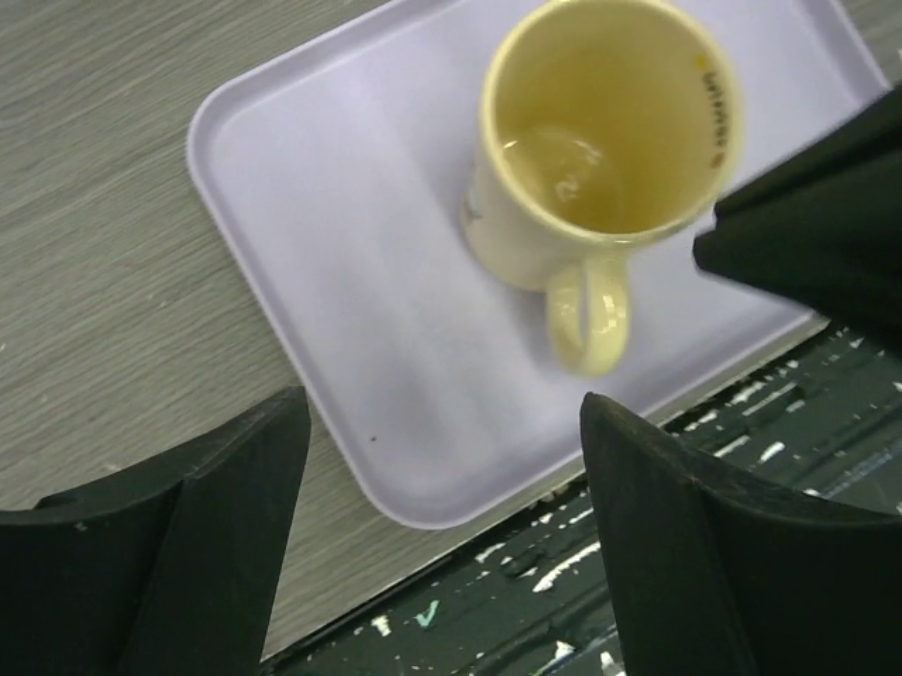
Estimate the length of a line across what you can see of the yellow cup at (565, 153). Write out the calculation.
Real size ~ 7.0 cm
Endpoints: (480, 102), (684, 226)
Size in the image = sqrt((684 - 480)**2 + (226 - 102)**2) = 239 px
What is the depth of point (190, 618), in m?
0.082
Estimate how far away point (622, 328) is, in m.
0.181
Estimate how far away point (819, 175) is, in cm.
11.9
